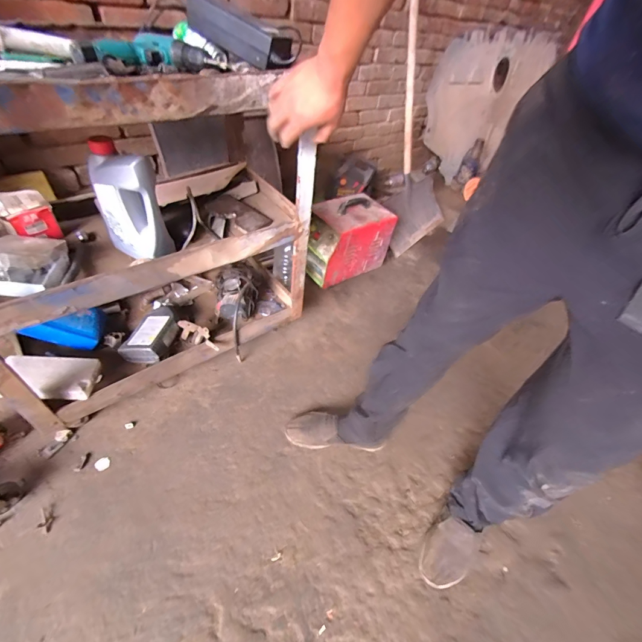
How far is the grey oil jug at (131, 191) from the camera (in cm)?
68.1
